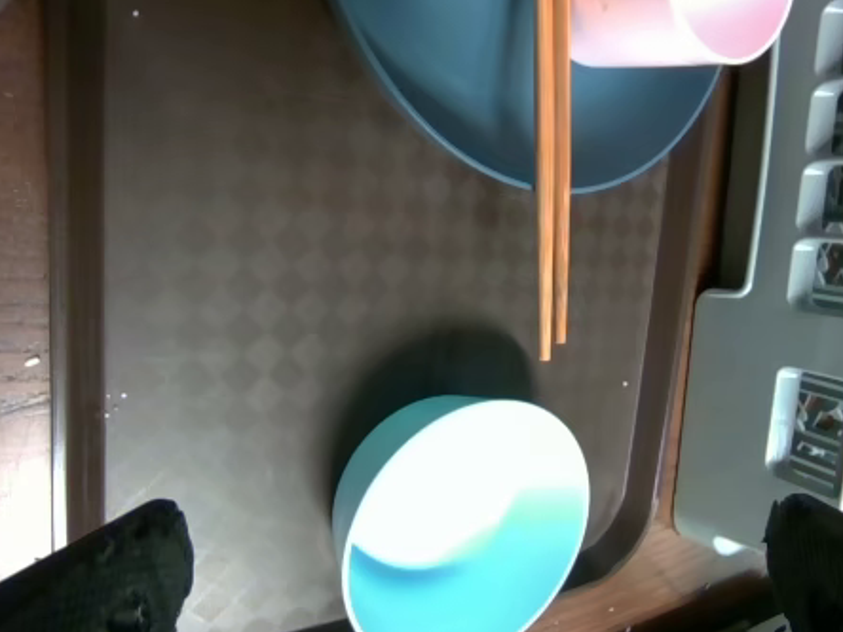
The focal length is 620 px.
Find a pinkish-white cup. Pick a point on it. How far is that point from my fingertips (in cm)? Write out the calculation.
Where the fingertips would meet: pixel (466, 530), depth: about 9.5 cm
Pinkish-white cup: pixel (661, 18), depth: about 21.8 cm
Ahead = object depth - fingertip depth = 21.8 - 9.5 = 12.3 cm
Right of the fingertips: about 6.8 cm
Down from the fingertips: about -13.9 cm
Distance = sqrt(ahead^2 + right^2 + down^2) = sqrt(12.3^2 + 6.8^2 + (-13.9)^2) = 19.8 cm
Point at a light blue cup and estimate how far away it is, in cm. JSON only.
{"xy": [462, 484], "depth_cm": 30.3}
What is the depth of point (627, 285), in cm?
34.3
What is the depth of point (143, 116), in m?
0.209
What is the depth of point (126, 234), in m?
0.212
